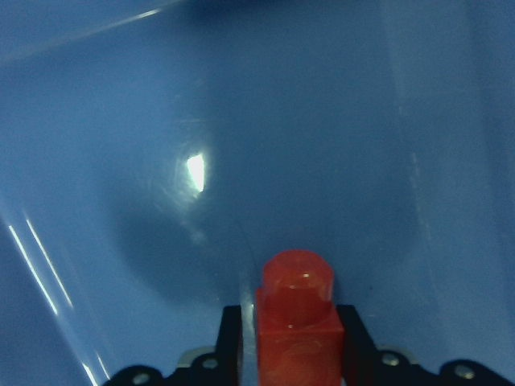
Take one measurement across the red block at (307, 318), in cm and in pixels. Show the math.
Real size ≈ 2.9 cm
Endpoints: (257, 318), (338, 318)
Size in the image = 338 - 257 = 81 px
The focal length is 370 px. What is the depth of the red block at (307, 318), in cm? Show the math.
Distance = focal length × real size / size in the image = 370 × 2.9 / 81 = 13.2 cm
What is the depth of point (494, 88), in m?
0.145
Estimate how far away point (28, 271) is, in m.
0.150
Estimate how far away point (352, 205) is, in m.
0.153
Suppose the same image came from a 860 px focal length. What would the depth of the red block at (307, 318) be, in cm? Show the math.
Distance = focal length × real size / size in the image = 860 × 2.9 / 81 = 30.8 cm
